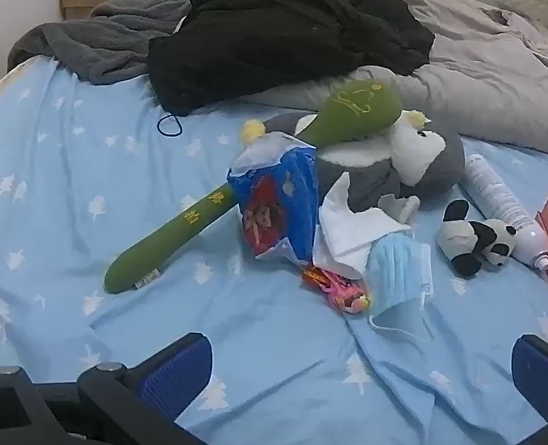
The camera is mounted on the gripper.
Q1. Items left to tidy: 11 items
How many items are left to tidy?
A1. 11 items

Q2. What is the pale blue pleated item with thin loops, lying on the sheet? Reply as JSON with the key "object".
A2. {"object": "face mask"}

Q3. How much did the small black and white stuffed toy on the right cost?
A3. I can't tell its price from the photo.

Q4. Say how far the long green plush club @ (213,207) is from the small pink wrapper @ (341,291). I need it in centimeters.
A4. 17.1 cm.

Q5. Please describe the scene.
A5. Assorted things are lying on a light blue sheet with a white tree pattern, including soft toys, a packet and some white tissue. Dark and grey fabric is heaped along the back, and black gripper parts with blue pads show at the bottom edge.

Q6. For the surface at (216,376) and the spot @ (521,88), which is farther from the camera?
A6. The spot @ (521,88).

